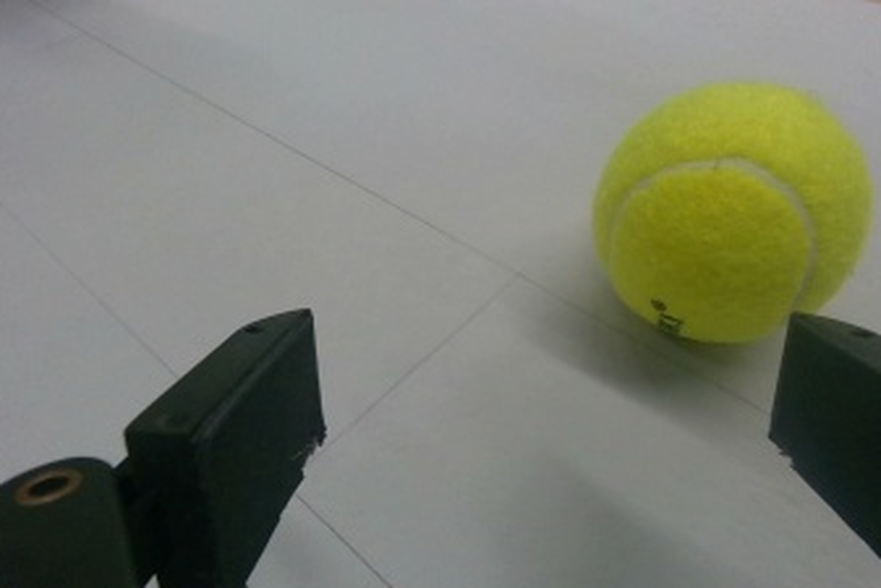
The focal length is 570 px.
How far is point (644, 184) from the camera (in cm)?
13.2
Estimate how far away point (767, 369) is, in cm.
15.9
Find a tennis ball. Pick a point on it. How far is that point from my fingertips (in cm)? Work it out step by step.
Where the fingertips would meet: pixel (538, 346), depth ≈ 11.2 cm
Tennis ball: pixel (735, 194), depth ≈ 12.1 cm
Forward = object depth - fingertip depth = 12.1 - 11.2 = 0.9 cm
Right of the fingertips ≈ 4.3 cm
Down from the fingertips ≈ -3.2 cm
Total distance = √(forward² + right² + down²) = √(0.9² + 4.3² + (-3.2)²) = 5.4 cm
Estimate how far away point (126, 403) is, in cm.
15.5
